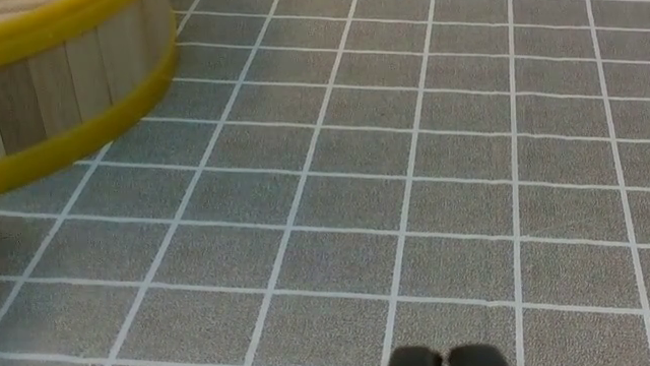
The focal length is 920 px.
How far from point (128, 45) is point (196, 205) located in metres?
0.090

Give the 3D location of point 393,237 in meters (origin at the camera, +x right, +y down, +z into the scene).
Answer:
(0.028, 0.022, 0.378)

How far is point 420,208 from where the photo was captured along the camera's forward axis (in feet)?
1.285

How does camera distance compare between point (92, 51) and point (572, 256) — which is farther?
point (92, 51)

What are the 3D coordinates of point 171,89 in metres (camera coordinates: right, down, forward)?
(-0.079, -0.048, 0.486)

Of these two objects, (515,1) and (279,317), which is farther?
(515,1)

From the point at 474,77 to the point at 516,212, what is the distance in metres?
0.115

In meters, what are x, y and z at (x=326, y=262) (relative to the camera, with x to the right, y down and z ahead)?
(0.001, 0.032, 0.368)

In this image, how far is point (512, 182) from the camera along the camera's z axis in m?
0.402

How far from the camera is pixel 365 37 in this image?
1.707 ft

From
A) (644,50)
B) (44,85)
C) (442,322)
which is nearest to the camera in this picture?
(442,322)

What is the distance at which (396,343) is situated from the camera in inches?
12.99

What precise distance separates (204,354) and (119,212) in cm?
9.6

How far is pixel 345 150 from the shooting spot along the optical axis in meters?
0.430

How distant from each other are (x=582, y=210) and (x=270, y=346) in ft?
0.475

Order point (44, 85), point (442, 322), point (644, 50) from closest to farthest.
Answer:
1. point (442, 322)
2. point (44, 85)
3. point (644, 50)

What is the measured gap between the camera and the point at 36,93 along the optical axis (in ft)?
1.337

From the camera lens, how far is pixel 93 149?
17.36 inches

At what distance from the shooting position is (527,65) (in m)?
0.484

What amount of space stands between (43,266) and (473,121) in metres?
0.204

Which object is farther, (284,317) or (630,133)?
(630,133)

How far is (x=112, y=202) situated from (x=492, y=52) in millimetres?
219

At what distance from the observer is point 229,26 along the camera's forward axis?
0.539 m
